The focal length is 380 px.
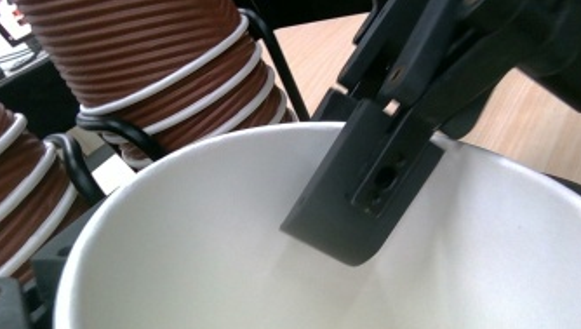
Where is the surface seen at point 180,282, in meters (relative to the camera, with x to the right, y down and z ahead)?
(-0.023, 0.024, 0.079)

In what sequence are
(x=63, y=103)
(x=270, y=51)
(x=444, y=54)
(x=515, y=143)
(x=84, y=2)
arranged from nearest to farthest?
1. (x=444, y=54)
2. (x=84, y=2)
3. (x=270, y=51)
4. (x=515, y=143)
5. (x=63, y=103)

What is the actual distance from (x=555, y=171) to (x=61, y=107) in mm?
1026

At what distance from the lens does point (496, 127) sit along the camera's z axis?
24.3 cm

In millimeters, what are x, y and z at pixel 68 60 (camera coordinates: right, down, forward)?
(-88, -42, 153)

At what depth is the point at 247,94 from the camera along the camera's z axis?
17.1cm

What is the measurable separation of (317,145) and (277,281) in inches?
1.37

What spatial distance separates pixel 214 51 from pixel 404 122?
10.3 centimetres

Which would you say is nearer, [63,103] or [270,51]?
[270,51]

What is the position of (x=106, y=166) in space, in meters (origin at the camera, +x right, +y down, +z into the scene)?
(-0.236, 0.002, 0.495)

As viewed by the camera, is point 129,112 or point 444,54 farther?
point 129,112

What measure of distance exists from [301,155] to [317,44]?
453 mm

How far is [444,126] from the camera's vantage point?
0.078 meters

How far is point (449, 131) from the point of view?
0.254 ft

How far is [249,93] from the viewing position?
0.172m

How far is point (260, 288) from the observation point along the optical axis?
0.303ft

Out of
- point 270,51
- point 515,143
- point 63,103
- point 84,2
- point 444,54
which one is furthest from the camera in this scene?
point 63,103

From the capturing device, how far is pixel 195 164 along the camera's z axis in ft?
0.266

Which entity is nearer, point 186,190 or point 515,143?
point 186,190

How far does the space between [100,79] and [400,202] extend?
5.06 inches

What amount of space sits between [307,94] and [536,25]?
1.145 ft

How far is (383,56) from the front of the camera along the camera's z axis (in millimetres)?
131

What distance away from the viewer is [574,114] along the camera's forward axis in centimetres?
22.4
